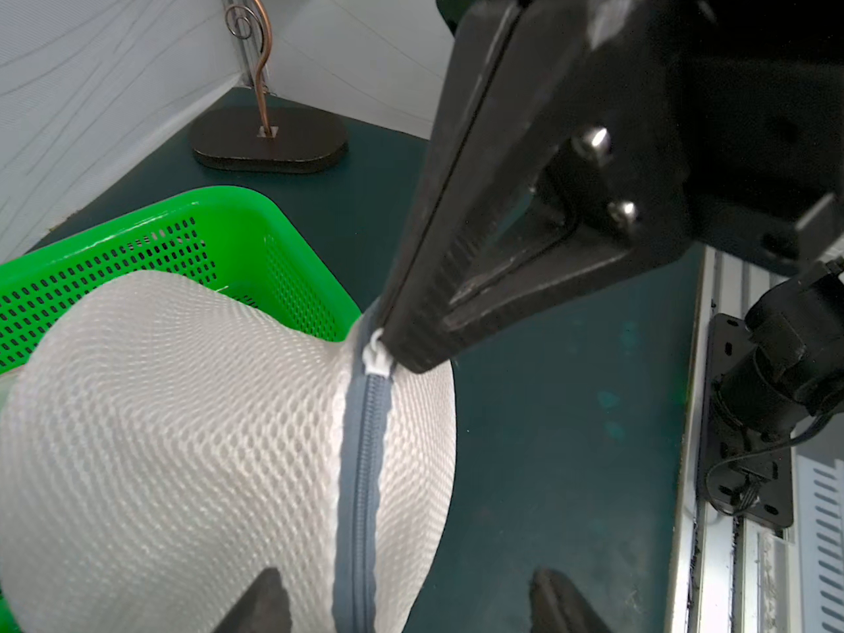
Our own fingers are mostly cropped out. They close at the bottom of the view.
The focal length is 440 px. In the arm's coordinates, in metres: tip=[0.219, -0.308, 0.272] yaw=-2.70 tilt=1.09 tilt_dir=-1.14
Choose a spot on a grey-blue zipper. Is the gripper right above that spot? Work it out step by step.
Grey-blue zipper: at (365, 510)
Where the gripper would land: (409, 610)
Gap right in the picture ≈ -0.011 m
Gap up in the picture ≈ 0.015 m
Picture right, in the arm's axes = (cos(yaw), sin(yaw)) = (cos(-2.70), sin(-2.70)) = (-0.904, -0.427)
Picture up, in the arm's axes = (-sin(yaw), cos(yaw)) = (0.427, -0.904)
Move = gap right × picture right + gap up × picture up = -0.011 × (-0.904, -0.427) + 0.015 × (0.427, -0.904) = (0.016, -0.009) m
Target = tip + move = (0.219, -0.308) + (0.016, -0.009) = (0.235, -0.317) m
Distance to move = √(0.016² + (-0.009)²) = 0.018 m
Lined up (within 0.02 m)? 0.018 < 0.02, so yes
